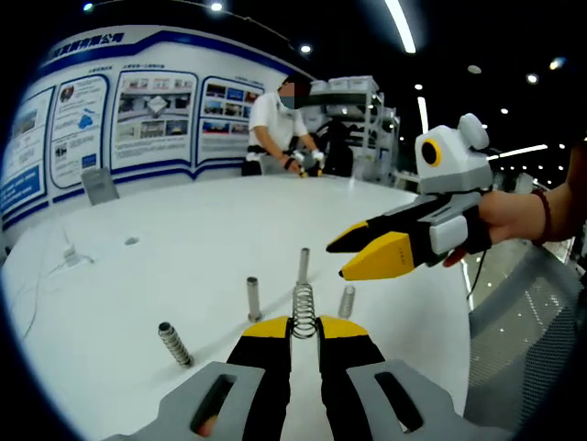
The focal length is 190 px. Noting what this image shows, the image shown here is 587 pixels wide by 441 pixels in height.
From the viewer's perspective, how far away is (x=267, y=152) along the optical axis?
1452 millimetres

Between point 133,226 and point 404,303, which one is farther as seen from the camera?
point 133,226

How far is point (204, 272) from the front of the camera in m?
0.28

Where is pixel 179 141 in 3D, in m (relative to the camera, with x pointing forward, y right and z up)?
(1.705, -1.321, 0.928)

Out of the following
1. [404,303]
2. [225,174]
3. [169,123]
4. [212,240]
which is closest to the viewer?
[404,303]

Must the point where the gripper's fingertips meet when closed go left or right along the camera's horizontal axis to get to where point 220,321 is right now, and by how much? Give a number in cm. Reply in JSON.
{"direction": "left", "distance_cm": 9.5}

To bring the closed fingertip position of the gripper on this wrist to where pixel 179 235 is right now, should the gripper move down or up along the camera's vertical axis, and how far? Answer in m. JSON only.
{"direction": "up", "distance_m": 0.035}

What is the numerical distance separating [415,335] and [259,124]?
1442 millimetres

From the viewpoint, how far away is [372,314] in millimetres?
221

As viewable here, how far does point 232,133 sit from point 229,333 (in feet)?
8.37

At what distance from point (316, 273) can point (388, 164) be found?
11.747 ft

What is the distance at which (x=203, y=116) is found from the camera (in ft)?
5.92

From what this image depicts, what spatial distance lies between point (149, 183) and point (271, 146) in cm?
143.5

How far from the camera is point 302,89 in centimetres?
118.3

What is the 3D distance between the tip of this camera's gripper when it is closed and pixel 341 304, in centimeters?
13.5

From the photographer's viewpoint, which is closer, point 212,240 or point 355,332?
point 355,332

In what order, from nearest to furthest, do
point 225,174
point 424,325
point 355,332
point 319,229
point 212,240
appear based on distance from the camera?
1. point 355,332
2. point 424,325
3. point 212,240
4. point 319,229
5. point 225,174

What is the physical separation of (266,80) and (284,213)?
2735mm

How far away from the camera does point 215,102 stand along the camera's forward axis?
72.93 inches

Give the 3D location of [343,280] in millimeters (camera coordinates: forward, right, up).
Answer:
(290, 70, -87)

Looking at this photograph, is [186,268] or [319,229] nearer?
[186,268]

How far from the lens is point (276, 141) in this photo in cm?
147.9

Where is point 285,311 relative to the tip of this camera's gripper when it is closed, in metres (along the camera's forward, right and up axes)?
(0.107, -0.020, -0.048)

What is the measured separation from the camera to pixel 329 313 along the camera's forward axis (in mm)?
223

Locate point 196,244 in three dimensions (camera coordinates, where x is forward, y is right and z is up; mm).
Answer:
(351, -205, -40)

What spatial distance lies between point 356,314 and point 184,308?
219 millimetres

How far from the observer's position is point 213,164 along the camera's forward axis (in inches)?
85.78
